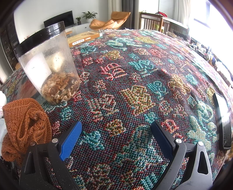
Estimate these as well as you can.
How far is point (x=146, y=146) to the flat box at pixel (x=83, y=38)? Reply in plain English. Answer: Roughly 41.3 cm in a straight line.
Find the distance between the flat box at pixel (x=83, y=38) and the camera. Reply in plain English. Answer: The camera is 30.6 cm from the flat box at pixel (x=83, y=38).
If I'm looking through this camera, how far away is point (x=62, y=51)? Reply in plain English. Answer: The camera is 9.2 cm from point (x=62, y=51).
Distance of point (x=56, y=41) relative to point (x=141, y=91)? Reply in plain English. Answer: Looks like 14.6 cm.
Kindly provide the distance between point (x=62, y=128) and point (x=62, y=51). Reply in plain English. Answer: Somewhere around 10.8 cm.
